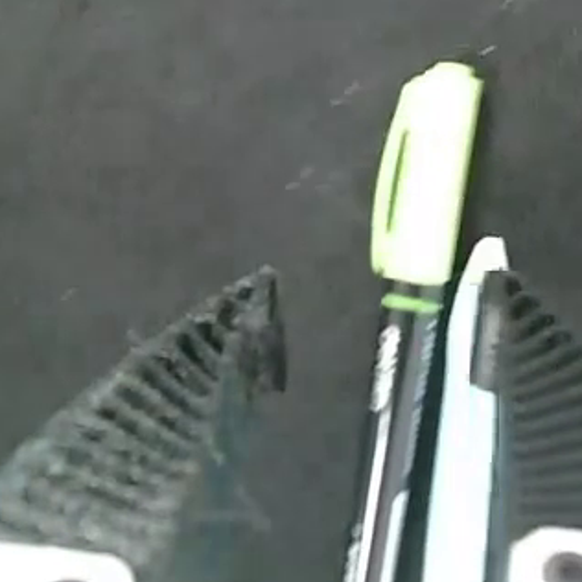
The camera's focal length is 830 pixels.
The green cap at (x=424, y=170) measures 0.7 in across.
By my estimate, the white pen at (x=461, y=439) is 6.5 in from the camera.
At its longest, the green cap at (x=424, y=170) measures roughly 1.7 in.
